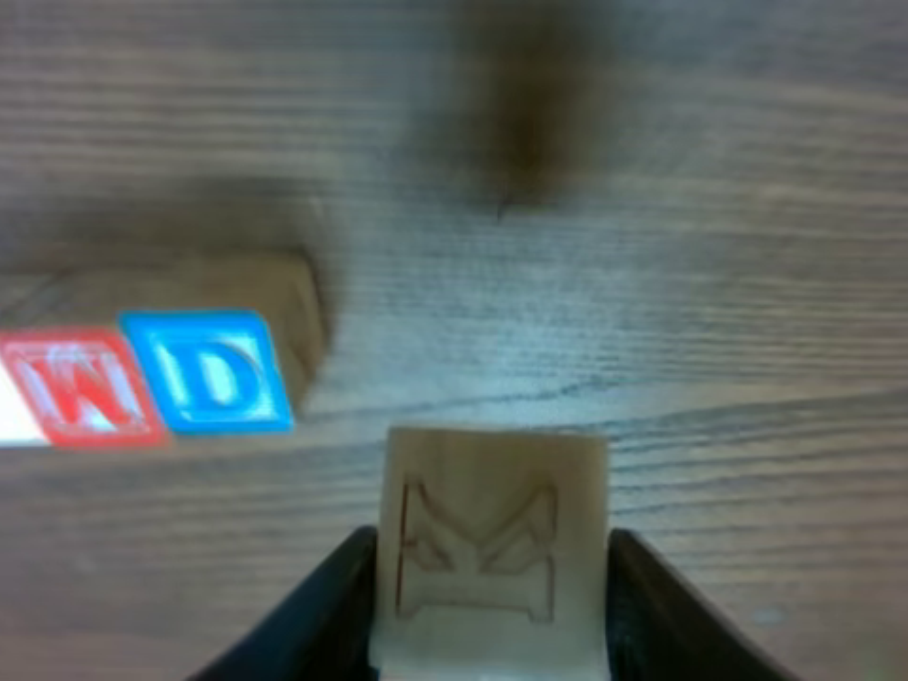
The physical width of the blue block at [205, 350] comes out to 29 mm.
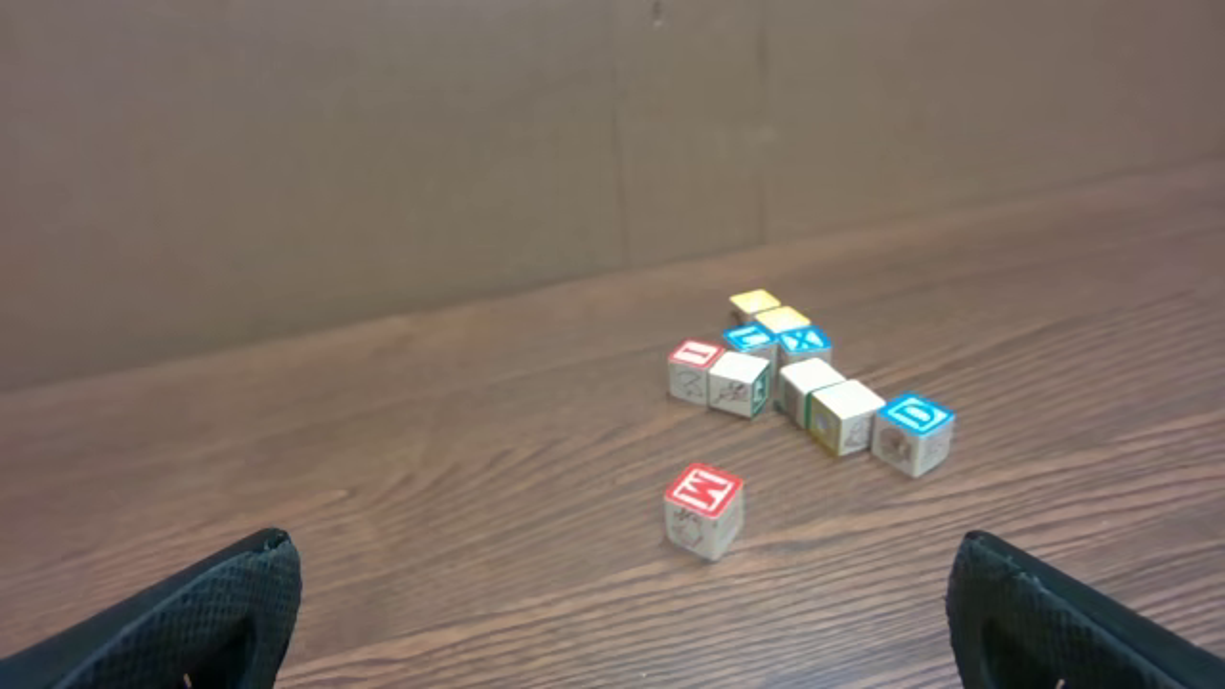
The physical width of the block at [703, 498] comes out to 42 mm.
